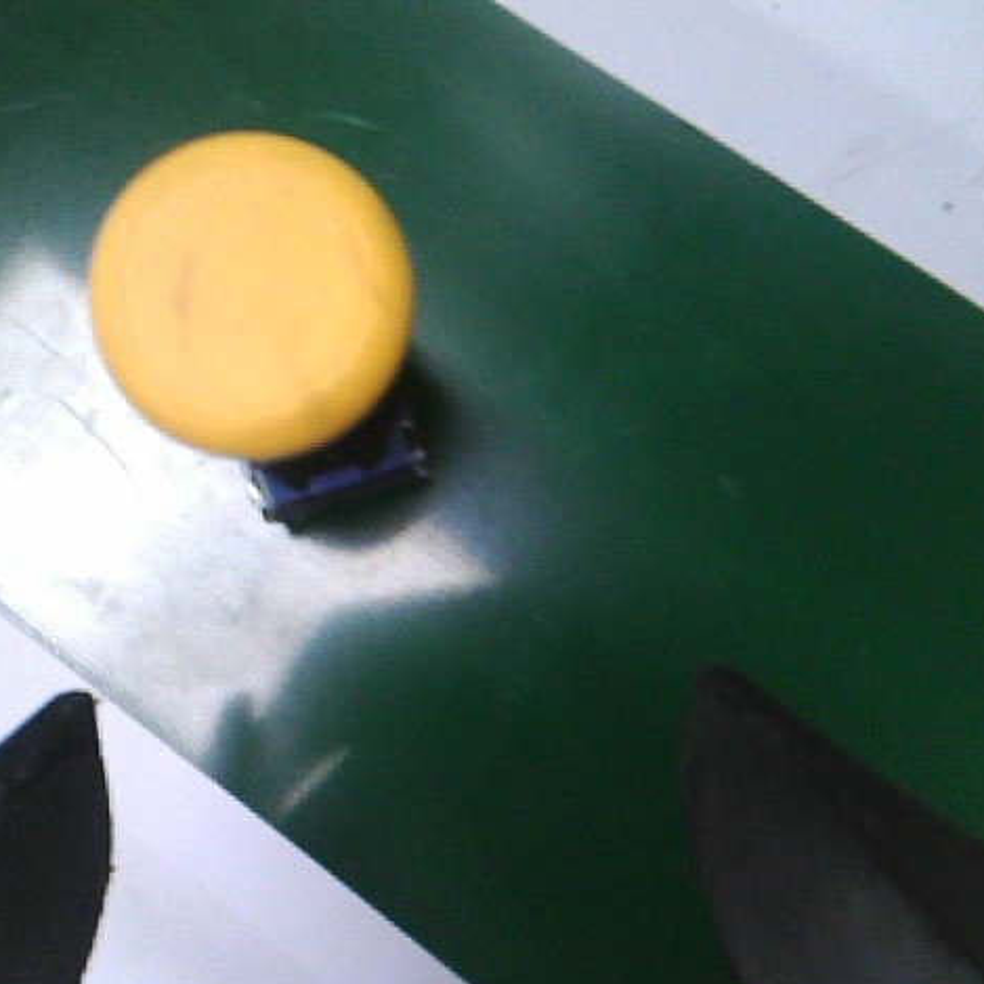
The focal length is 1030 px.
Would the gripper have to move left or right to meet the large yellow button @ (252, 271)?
left
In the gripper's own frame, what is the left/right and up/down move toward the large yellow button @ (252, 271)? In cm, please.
left: 1.9, up: 5.1
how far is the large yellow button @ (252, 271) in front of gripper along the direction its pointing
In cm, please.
2.4
